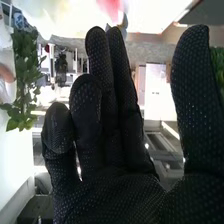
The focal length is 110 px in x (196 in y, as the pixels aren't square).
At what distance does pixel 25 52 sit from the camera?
6.758 feet
